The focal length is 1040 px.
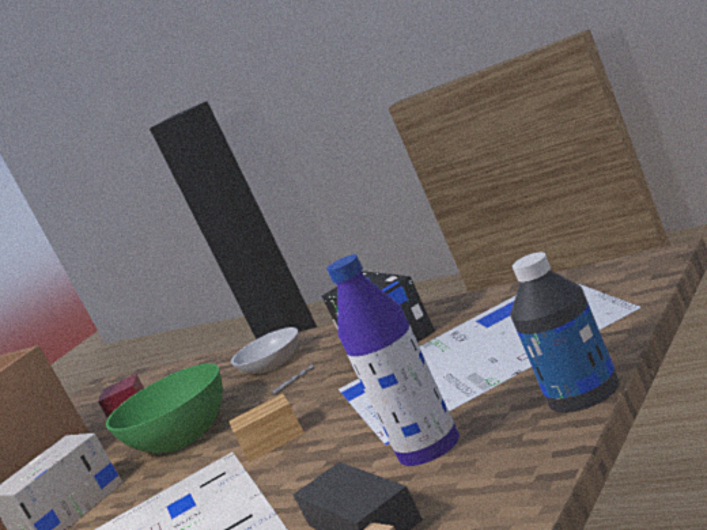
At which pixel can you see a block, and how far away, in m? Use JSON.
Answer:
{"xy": [355, 503], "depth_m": 0.850}

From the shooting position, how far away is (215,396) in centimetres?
125.4

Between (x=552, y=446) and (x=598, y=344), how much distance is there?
10.1 centimetres

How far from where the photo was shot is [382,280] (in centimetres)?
127.2

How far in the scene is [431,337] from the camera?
4.083 feet

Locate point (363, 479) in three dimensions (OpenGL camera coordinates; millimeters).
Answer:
(9, -184, -886)

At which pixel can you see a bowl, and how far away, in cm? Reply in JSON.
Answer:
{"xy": [265, 348], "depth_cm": 145.2}

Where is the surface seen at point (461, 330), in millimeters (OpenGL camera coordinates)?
(127, -78, -1221)

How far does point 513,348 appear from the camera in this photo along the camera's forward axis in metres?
1.104

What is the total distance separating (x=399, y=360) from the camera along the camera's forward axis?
36.16 inches

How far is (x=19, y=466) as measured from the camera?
1275mm

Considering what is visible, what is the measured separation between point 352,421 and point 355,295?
0.238m

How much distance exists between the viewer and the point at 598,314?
1089mm

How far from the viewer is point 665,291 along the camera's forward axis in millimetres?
1070

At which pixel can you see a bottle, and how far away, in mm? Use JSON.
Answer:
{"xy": [390, 367], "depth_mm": 918}
